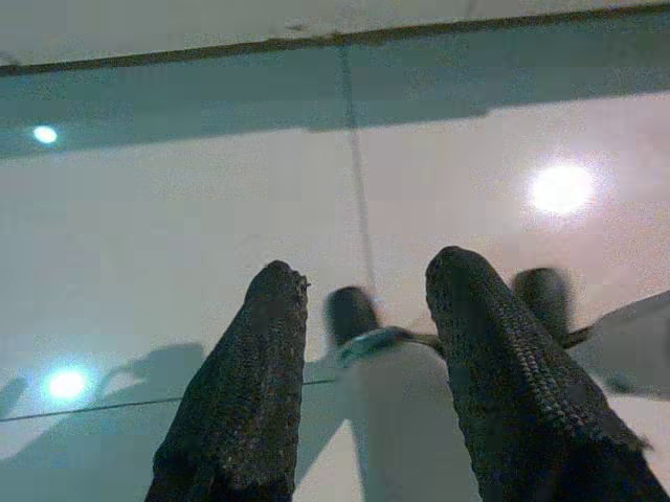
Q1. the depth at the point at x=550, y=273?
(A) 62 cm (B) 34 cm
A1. A

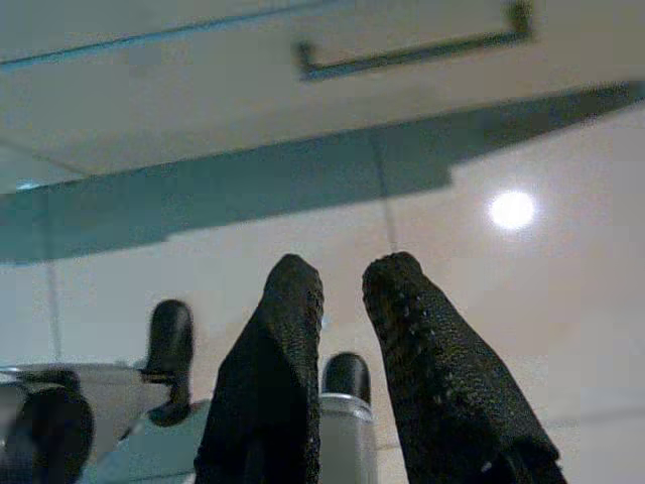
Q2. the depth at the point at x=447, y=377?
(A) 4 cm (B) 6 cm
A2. B

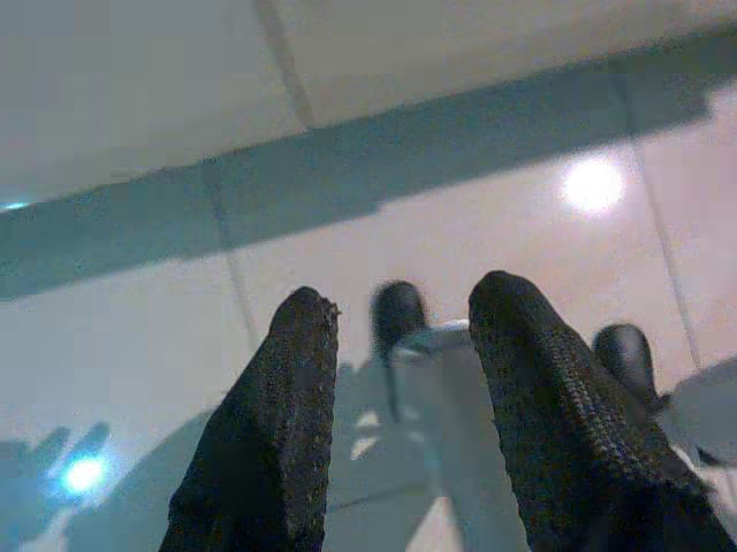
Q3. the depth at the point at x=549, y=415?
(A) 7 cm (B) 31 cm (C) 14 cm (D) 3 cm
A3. A

